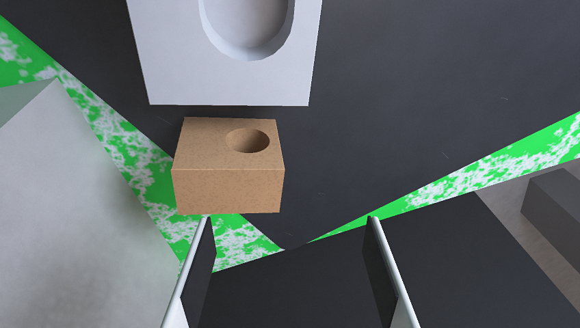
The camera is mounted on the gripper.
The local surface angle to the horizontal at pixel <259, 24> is 0°.
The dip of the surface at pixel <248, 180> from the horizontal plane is 0°.
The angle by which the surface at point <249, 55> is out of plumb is 0°.
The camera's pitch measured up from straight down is 40°.
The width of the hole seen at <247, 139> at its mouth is 3 cm.
